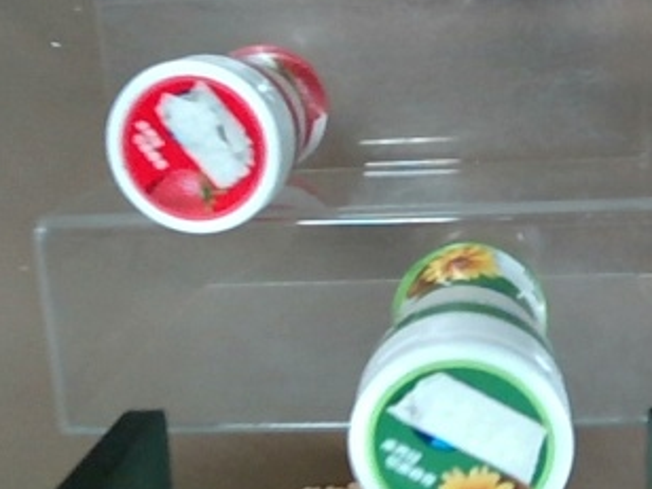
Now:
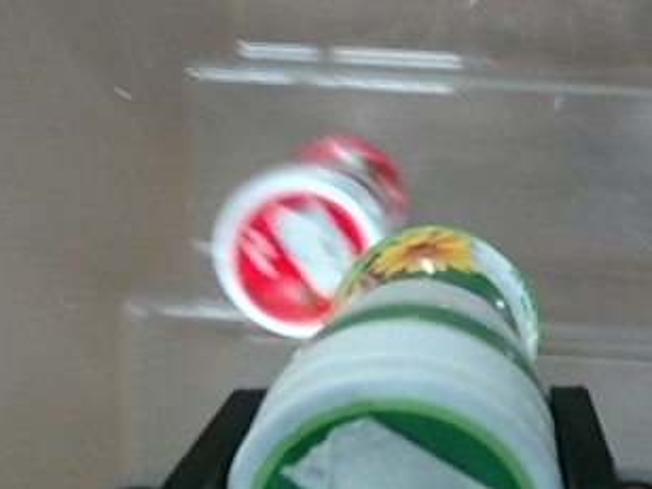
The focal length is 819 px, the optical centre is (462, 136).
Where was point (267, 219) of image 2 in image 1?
[154, 109]
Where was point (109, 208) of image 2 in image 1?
[52, 162]
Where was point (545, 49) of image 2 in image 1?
out of view
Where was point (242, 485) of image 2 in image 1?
moved
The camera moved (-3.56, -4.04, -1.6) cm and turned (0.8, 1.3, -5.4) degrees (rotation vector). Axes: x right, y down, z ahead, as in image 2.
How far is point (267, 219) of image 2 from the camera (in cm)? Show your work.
Match in image 1: (154, 109)
Lens distortion: small
Without the rotation = (154, 109) rotated by (-0.8, -1.3, 5.4) degrees = (136, 90)
Shift in x = 136 - 267 = -131 px
Pixels from centre = 136 - 462 = -326 px
Depth = (focal length * move right - pixels from centre * move ahead) / shift = (819 * (-3.56) - (-326) * (-1.6)) / (-131) = (-2915.64 - 521.6) / (-131) = -3437.24 / (-131) = 26.2 cm
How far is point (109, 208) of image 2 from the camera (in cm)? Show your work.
Match in image 1: (52, 162)
Lens distortion: small
Without the rotation = (52, 162) rotated by (-0.8, -1.3, 5.4) degrees = (27, 134)
Shift in x = 27 - 109 = -82 px
Pixels from centre = 27 - 462 = -435 px
Depth = (focal length * move right - pixels from centre * move ahead) / shift = (819 * (-3.56) - (-435) * (-1.6)) / (-82) = (-2915.64 - 696) / (-82) = -3611.64 / (-82) = 44.0 cm
